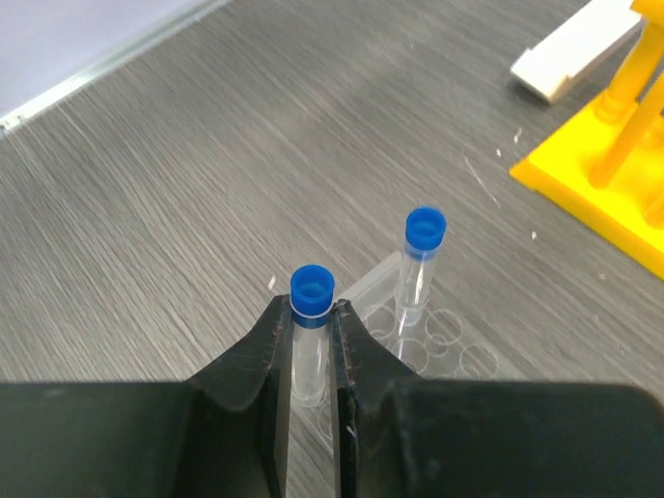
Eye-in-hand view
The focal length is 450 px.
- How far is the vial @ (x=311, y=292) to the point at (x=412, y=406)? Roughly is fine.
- 9 cm
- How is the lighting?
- The scene is brightly and fairly evenly lit.
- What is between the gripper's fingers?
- A clear vial with a blue top.
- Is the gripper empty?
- No, it isn't.
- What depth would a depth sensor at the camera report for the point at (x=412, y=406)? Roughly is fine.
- 3 cm
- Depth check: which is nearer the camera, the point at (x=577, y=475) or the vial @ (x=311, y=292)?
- the point at (x=577, y=475)
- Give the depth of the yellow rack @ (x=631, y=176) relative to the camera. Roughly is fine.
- 23 cm
